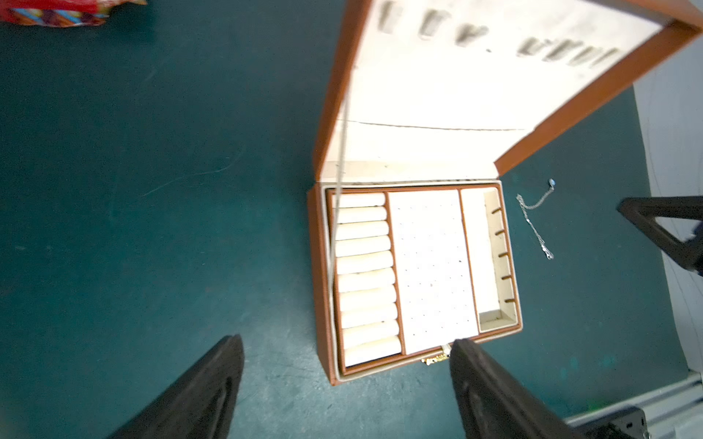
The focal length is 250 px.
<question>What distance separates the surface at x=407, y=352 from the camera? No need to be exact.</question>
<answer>23 cm</answer>
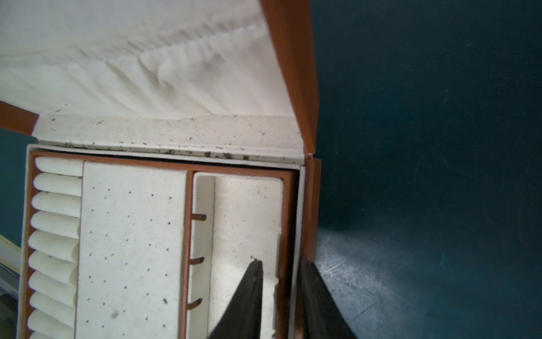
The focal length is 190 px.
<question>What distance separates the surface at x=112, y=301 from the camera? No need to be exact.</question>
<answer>12 cm</answer>
